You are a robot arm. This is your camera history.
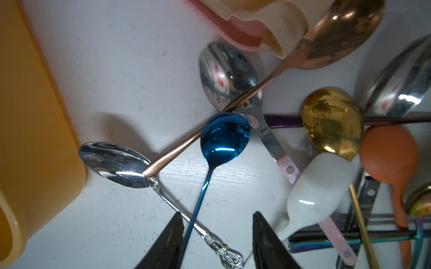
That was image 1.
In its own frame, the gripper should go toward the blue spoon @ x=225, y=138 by 7 mm right and 37 mm up.
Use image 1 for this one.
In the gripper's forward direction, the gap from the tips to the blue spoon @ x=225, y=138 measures 33 mm.
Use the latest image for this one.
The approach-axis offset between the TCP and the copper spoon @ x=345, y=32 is 43 mm.
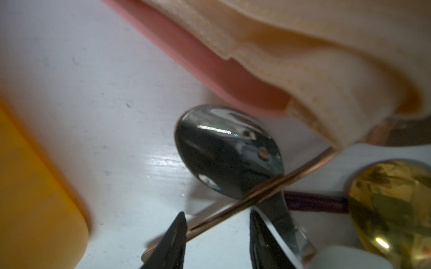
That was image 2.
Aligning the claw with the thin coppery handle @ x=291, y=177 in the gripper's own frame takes 39 mm right and 34 mm up.
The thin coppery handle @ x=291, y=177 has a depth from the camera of 79 mm.
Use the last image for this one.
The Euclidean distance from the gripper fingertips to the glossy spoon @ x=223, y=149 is 47 mm.
